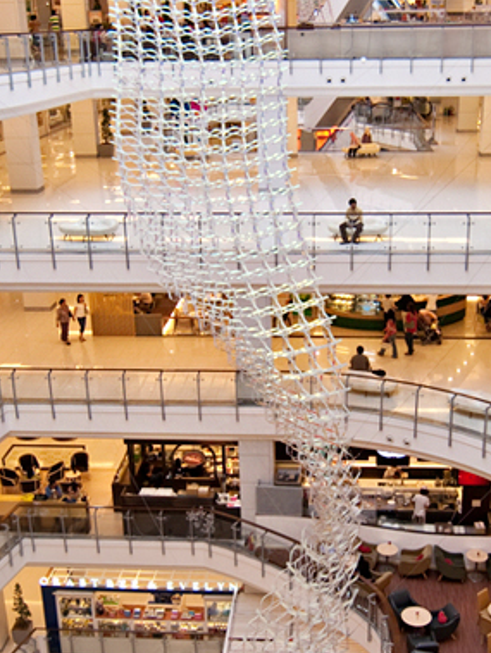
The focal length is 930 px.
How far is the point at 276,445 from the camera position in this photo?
718 inches

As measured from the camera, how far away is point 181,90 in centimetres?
774

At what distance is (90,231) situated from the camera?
15782mm

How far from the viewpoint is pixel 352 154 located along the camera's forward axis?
77.5 feet

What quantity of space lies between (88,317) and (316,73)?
22.9 ft

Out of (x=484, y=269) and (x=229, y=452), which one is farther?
(x=229, y=452)

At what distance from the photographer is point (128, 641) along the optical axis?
1753cm

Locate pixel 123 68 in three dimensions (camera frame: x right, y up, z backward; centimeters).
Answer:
(-111, 235, -841)

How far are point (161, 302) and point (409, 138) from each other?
8.72 meters

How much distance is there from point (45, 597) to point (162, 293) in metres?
6.55

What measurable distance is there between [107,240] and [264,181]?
26.7 ft

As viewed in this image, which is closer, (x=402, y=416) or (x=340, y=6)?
(x=402, y=416)

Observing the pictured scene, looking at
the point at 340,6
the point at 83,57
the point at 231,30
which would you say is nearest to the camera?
the point at 231,30

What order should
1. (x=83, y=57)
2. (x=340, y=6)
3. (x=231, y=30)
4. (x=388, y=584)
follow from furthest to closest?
(x=340, y=6), (x=83, y=57), (x=388, y=584), (x=231, y=30)

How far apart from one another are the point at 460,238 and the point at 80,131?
12.9 meters

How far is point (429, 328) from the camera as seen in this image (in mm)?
18430

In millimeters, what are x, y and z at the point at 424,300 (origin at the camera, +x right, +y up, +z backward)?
(3724, 542, -19424)

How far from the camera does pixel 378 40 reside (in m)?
17.9

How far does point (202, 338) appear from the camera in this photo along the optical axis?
19.3 metres

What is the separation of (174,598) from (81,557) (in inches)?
78.5

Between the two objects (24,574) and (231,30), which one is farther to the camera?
(24,574)

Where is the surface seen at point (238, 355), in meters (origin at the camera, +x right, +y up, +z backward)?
(-0.07, -0.29, -9.40)

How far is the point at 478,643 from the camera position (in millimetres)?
13921
